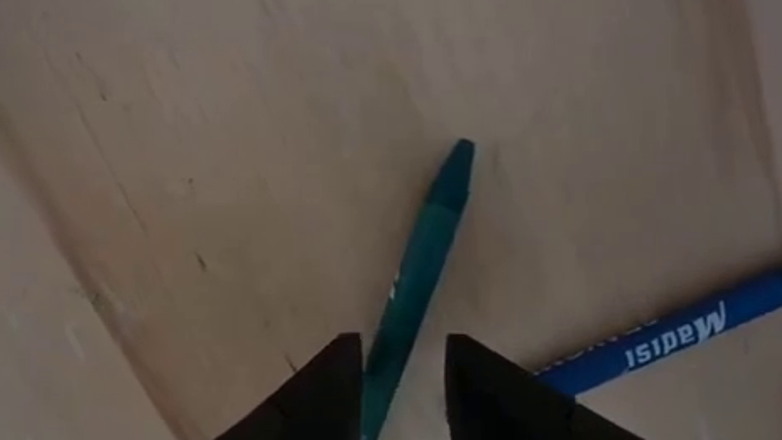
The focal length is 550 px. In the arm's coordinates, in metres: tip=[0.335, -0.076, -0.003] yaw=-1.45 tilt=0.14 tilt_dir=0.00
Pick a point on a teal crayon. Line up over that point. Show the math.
Teal crayon: pixel (414, 291)
Where the gripper would land: (411, 357)
Gap right in the image ≈ 0.000 m
Gap up in the image ≈ 0.015 m
Image right, in the arm's axes = (cos(yaw), sin(yaw)) = (cos(-1.45), sin(-1.45)) = (0.121, -0.993)
Image up, in the arm's axes = (-sin(yaw), cos(yaw)) = (0.993, 0.121)
Move = gap right * image right + gap up * image up = 0.000 * (0.121, -0.993) + 0.015 * (0.993, 0.121) = (0.015, 0.002) m
New position = tip + move = (0.335, -0.076) + (0.015, 0.002) = (0.350, -0.074) m
Distance to move = sqrt(0.015^2 + 0.002^2) = 0.015 m
Lined up before moving (within 0.02 m)? 0.015 < 0.02, so yes
